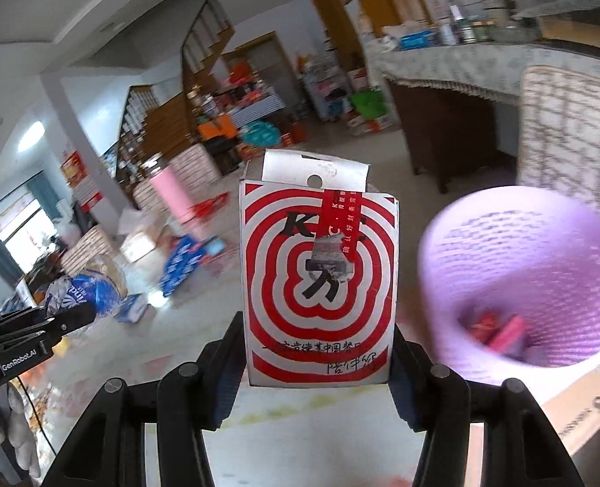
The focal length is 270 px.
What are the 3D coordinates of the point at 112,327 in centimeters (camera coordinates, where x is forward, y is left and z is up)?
(41.2, 36.7, -16.2)

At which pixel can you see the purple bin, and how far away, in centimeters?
(523, 277), 26.3 centimeters

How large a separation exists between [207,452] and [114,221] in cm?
327.1

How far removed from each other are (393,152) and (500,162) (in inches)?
39.10

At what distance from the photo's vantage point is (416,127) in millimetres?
1388

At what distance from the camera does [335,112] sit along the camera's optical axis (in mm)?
3710

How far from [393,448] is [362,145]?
2.763 m

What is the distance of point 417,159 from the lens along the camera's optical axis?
1.608 meters

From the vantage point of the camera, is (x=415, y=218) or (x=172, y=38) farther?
(x=172, y=38)

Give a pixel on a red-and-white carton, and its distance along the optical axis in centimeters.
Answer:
(319, 277), 9.3 centimeters

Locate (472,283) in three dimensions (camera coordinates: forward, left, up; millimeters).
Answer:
(297, -225, -52)

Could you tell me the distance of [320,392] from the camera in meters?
0.182

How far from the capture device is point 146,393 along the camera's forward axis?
70 millimetres

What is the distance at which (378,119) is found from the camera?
2.767 meters

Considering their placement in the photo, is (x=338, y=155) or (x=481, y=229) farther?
(x=338, y=155)

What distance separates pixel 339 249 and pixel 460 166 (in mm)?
1705

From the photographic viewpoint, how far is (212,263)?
41.0 cm

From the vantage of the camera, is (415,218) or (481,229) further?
(415,218)

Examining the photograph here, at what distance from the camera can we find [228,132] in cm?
272.6
